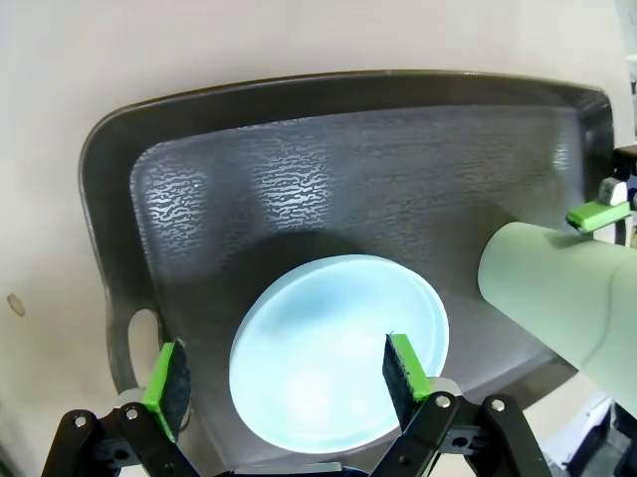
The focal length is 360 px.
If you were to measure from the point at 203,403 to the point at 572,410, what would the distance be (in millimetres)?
489

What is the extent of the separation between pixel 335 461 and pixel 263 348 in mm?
166

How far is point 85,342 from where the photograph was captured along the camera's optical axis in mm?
185

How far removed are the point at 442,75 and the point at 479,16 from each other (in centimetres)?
8.9

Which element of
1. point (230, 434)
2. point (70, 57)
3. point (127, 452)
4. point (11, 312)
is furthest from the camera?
point (230, 434)

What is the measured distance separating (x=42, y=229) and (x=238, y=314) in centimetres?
12.7

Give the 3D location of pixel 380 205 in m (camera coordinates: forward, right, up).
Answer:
(0.212, 0.037, 0.023)

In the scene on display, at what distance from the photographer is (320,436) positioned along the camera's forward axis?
0.175 m

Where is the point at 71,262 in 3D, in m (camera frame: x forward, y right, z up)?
(0.173, -0.140, -0.011)

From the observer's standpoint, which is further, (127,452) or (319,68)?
(319,68)

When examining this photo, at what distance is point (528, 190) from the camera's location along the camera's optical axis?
0.800ft

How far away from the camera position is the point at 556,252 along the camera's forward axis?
189 millimetres

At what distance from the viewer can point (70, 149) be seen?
0.158m

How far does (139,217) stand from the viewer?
176 mm

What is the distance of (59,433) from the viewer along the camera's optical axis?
0.076m

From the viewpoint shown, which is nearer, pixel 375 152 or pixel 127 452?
pixel 127 452

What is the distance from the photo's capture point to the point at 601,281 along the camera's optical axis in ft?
0.495
